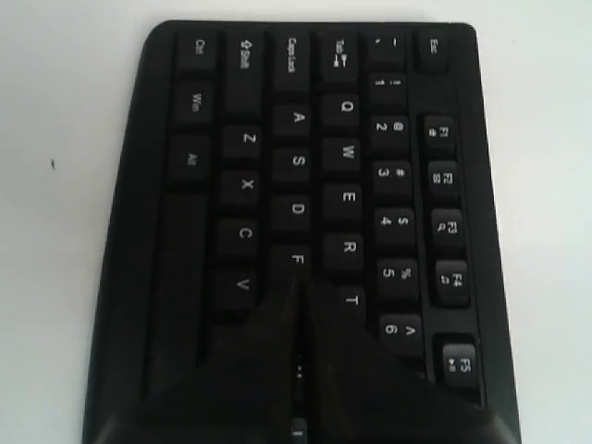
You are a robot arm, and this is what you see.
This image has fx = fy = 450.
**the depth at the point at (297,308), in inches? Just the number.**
3.8

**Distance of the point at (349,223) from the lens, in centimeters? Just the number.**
16.7

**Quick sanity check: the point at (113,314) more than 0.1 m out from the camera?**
yes

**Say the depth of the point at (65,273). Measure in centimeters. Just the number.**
17.8

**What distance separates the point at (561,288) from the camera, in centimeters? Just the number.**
18.5

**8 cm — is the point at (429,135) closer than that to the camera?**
no

